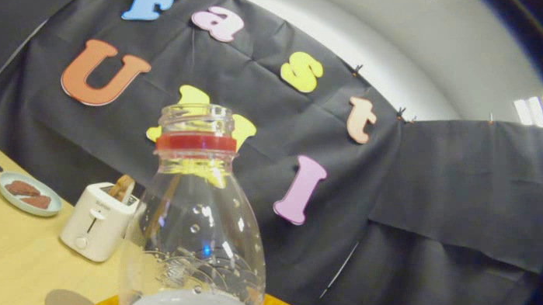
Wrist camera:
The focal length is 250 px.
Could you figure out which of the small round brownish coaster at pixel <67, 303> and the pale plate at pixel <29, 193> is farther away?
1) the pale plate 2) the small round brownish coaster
1)
